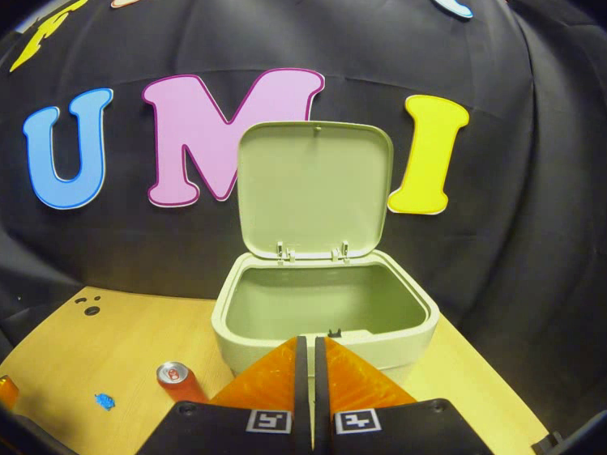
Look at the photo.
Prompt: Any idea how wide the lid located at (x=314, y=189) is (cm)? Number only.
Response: 19

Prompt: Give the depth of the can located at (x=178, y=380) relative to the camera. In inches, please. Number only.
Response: 11

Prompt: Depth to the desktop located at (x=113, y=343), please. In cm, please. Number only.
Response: 42

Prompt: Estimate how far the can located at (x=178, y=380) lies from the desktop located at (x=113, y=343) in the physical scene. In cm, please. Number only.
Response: 32

